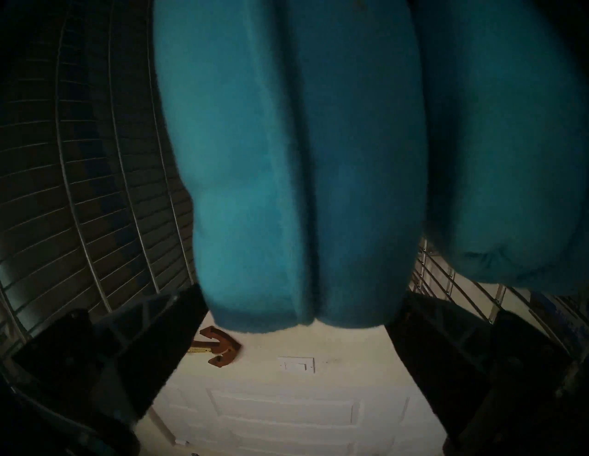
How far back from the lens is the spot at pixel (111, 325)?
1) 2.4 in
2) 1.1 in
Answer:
1)
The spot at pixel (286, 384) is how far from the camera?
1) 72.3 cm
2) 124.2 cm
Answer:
1)
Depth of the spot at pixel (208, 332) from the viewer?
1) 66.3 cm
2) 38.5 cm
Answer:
1)
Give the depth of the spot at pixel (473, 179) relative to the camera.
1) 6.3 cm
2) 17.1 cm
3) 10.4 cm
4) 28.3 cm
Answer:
1)
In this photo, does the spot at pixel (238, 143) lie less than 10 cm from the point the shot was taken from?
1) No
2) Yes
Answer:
2)
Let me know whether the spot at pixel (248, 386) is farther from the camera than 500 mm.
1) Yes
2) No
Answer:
1)
